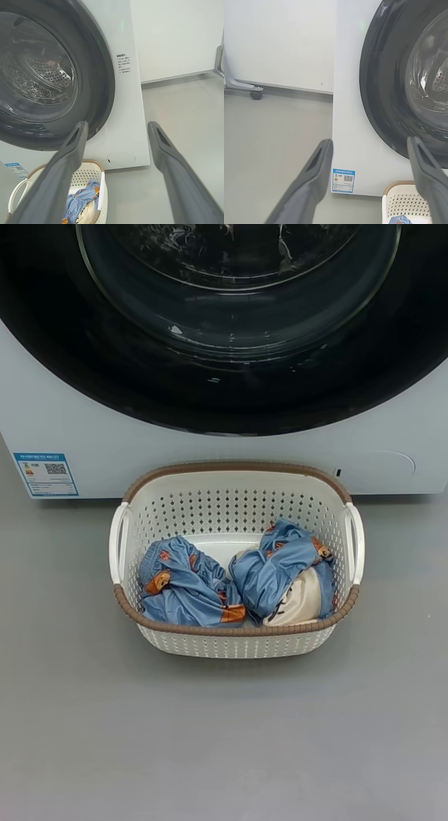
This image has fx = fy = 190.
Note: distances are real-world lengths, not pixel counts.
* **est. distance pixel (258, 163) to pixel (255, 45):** 60.3cm
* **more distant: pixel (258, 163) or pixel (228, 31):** pixel (228, 31)
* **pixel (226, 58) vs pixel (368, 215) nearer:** pixel (368, 215)
